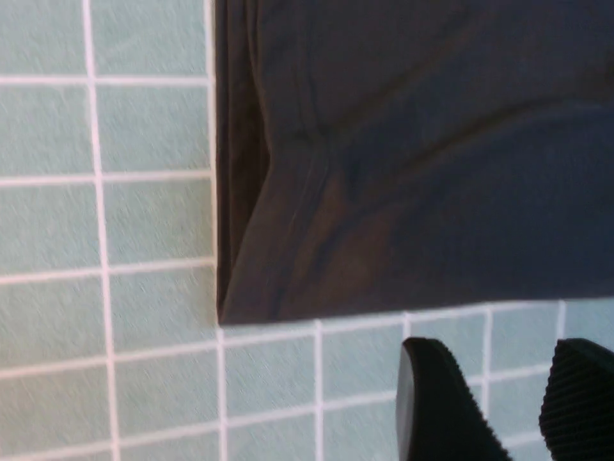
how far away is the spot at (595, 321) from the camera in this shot Approximately 33.6 centimetres.
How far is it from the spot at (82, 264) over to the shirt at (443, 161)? Approximately 17.2 centimetres.
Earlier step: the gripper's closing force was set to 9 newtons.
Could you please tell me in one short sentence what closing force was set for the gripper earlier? The closing force was set to 9 newtons.
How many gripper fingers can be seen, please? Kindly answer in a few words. Two gripper fingers
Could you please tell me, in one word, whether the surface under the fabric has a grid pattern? Yes
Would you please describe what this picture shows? A dark piece of folded fabric lies on a pale green surface with white grid lines, with two black gripper fingers at the bottom right.
